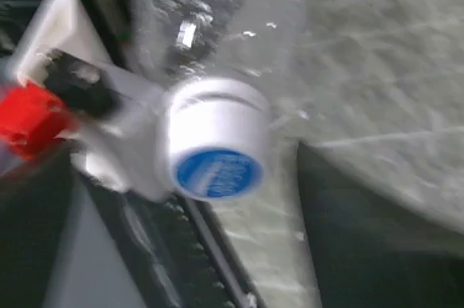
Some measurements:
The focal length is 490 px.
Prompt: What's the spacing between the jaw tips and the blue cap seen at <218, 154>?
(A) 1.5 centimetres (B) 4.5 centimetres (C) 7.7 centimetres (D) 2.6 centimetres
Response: (D)

